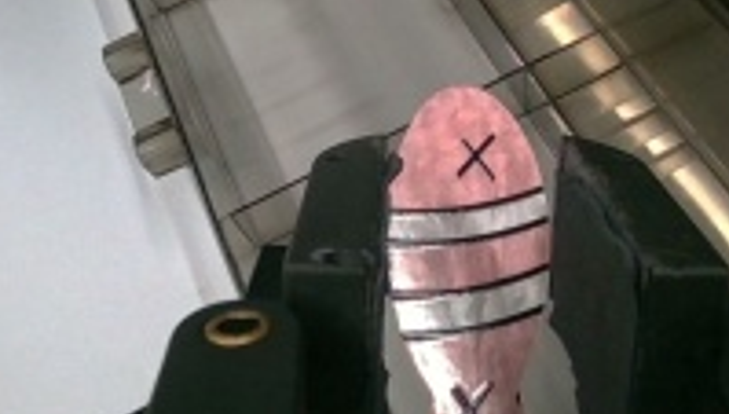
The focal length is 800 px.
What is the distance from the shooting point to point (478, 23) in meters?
0.183

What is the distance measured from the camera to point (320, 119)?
0.590 ft

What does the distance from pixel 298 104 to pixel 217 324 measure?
119mm

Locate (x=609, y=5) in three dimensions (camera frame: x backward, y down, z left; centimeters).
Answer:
(-12.7, -3.3, -4.0)

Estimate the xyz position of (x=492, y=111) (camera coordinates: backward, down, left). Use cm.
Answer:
(-11.5, -1.4, -1.9)

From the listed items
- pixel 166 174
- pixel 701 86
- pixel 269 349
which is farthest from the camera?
pixel 166 174

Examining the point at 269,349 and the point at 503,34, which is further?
the point at 503,34

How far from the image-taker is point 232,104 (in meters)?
0.185

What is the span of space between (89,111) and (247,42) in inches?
1.62

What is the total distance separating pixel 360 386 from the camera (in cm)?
7.2

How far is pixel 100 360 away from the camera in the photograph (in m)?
0.165

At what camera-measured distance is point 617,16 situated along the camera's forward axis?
12.6cm

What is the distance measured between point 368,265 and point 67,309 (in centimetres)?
11.9

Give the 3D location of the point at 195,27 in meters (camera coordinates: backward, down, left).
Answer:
(-0.197, -0.045, 0.042)

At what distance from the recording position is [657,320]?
0.069m

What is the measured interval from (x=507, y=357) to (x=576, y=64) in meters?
0.091

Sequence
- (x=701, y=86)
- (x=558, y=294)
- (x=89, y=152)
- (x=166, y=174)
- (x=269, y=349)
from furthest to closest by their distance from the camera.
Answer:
(x=89, y=152) → (x=166, y=174) → (x=701, y=86) → (x=558, y=294) → (x=269, y=349)

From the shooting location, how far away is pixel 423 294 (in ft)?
0.350

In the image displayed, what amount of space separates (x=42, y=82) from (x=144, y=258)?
0.059 metres

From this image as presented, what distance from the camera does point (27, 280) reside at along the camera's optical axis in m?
0.175

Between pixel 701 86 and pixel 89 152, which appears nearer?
pixel 701 86

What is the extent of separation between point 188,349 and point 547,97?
12.3 centimetres
